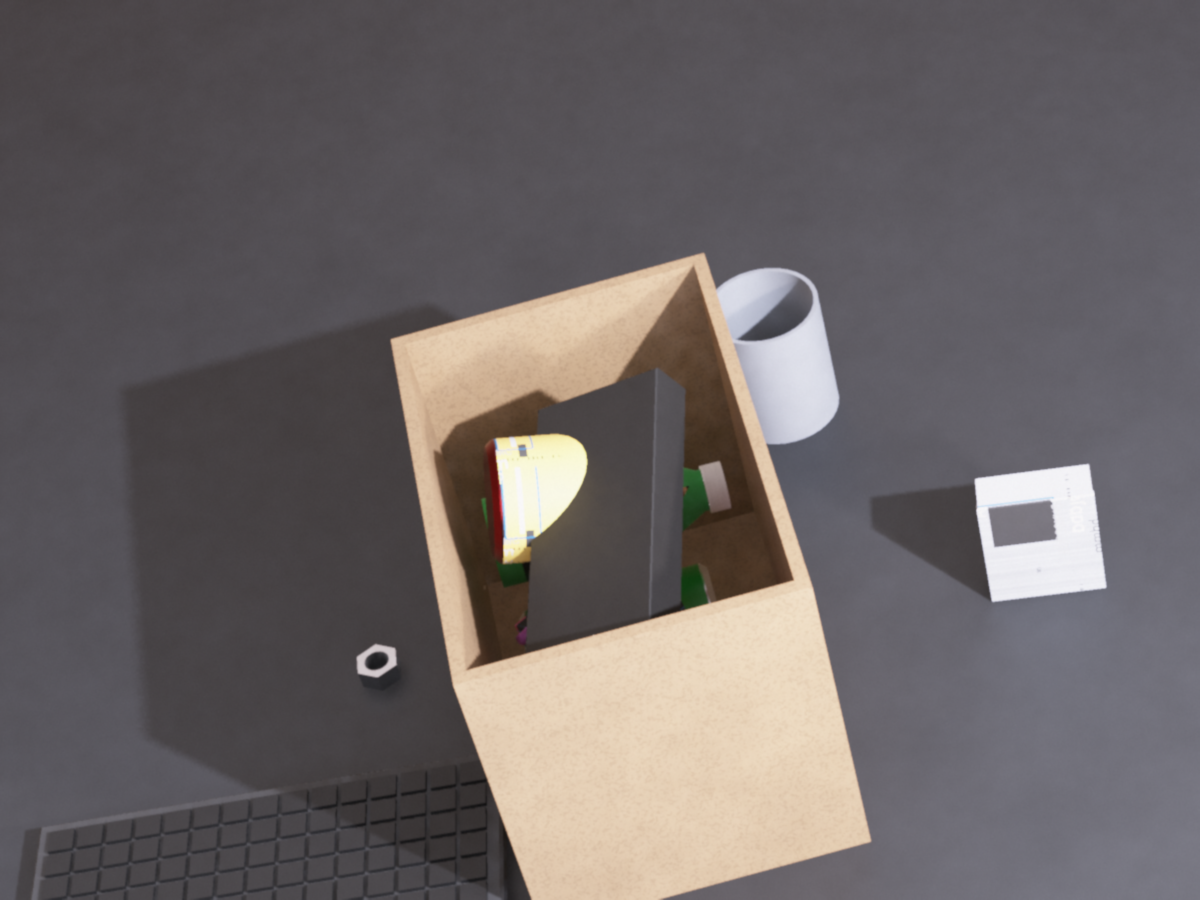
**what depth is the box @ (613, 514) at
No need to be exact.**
1.6 meters.

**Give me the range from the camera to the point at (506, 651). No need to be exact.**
1.8 meters.

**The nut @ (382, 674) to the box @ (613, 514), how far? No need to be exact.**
0.3 meters.

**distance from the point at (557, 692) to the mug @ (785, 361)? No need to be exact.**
0.4 meters.

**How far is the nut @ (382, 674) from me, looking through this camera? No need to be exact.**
1.8 meters.

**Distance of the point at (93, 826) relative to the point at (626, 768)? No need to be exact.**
0.4 meters.

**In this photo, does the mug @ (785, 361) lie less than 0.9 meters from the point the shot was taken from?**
Nope.

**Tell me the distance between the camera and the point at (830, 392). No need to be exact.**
1.9 meters.

